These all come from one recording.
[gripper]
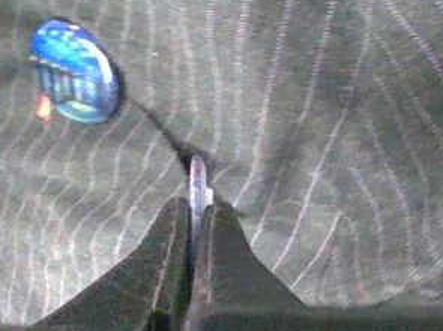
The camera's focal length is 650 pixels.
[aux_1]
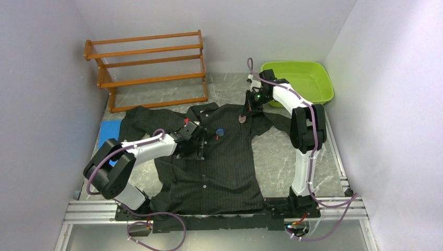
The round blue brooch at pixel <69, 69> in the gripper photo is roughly forty-six millimetres across.
